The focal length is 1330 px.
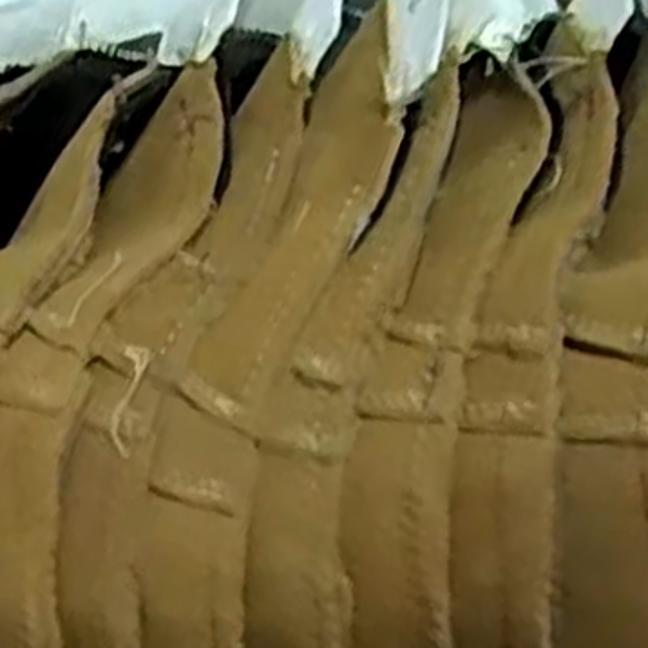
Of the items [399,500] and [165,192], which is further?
[165,192]

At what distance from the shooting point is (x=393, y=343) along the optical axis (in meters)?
0.292

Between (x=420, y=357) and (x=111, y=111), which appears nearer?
(x=420, y=357)

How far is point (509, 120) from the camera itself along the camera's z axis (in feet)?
1.113

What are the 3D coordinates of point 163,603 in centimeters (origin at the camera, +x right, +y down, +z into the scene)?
(-3.6, 6.3, 30.1)

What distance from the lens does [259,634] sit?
30.1 cm

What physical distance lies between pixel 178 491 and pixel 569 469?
0.274ft

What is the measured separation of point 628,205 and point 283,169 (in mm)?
83

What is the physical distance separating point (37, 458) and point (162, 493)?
2.9 cm

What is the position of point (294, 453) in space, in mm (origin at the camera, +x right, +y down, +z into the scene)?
(-6, 27, 284)

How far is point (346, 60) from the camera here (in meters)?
0.346

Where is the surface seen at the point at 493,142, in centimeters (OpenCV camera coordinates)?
(4.2, -4.6, 33.6)

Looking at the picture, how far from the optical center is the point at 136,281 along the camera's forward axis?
1.037ft

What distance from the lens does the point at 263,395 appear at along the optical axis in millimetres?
288

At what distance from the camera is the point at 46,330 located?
0.306 meters

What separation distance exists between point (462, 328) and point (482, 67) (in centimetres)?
8.3

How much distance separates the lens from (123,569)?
30.0 cm

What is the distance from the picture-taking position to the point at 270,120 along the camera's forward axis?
344 millimetres

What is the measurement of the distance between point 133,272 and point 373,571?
0.091 metres

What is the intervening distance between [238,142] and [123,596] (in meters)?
0.121
